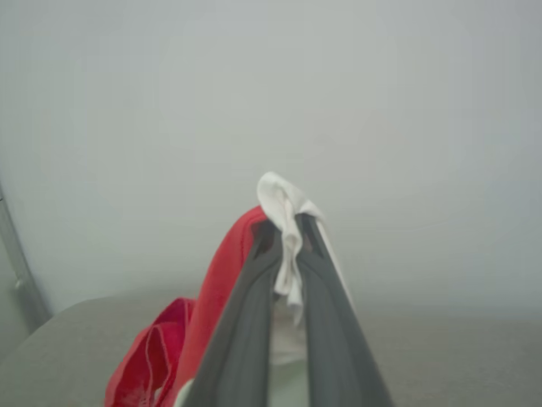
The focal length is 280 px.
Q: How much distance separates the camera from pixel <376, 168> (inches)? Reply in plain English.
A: The range from the camera to pixel <376, 168> is 20.1 inches.
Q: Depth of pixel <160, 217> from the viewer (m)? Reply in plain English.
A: The estimated depth of pixel <160, 217> from the camera is 0.601 metres.
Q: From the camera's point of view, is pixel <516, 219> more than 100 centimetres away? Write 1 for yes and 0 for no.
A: 0
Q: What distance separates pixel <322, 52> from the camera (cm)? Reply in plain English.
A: Seen from the camera, pixel <322, 52> lies at a depth of 45.3 centimetres.
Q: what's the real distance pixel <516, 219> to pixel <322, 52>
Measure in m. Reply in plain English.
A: The distance of pixel <516, 219> from pixel <322, 52> is about 0.514 metres.
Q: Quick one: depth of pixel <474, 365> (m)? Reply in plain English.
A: Pixel <474, 365> is at a depth of 0.347 metres.
